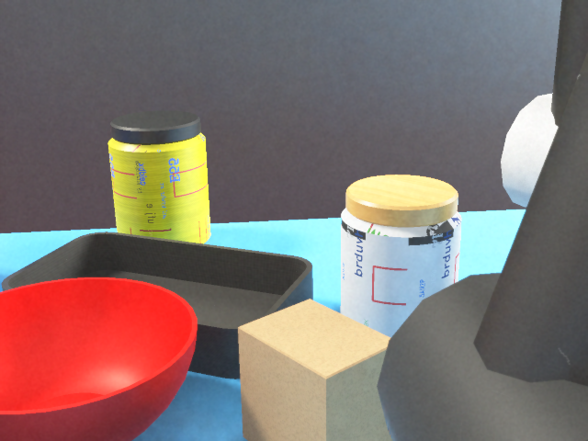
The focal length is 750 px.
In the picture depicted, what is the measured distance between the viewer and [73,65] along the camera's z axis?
1041 millimetres

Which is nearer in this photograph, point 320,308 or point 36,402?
point 320,308

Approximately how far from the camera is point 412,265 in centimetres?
51.2

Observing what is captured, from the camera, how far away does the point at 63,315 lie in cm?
50.1

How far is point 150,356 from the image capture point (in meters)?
0.484

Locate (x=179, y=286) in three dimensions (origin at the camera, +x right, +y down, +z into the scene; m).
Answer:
(-0.096, 0.055, 0.632)

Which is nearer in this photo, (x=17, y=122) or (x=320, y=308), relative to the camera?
(x=320, y=308)

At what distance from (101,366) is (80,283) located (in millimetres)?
56

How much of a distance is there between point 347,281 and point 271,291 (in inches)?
3.63

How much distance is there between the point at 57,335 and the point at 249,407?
0.503 ft

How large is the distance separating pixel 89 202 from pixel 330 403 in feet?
2.665

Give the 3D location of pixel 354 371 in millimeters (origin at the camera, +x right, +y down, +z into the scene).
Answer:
(30, 75, 376)

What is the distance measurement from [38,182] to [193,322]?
73.0 centimetres

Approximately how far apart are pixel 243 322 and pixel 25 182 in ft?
2.107

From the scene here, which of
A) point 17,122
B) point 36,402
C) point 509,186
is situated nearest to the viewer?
point 36,402

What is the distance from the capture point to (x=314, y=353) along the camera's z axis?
1.263 ft

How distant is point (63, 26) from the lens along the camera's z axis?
102.2 centimetres

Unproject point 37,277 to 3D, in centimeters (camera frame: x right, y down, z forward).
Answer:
(-20.3, 4.5, 59.7)

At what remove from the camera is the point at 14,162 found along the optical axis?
1.078 metres

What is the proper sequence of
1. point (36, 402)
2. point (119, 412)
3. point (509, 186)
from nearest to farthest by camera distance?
point (119, 412) < point (36, 402) < point (509, 186)

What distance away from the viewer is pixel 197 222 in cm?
70.2

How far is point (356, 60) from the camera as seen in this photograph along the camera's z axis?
107.4cm

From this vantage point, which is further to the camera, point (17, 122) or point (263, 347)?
point (17, 122)
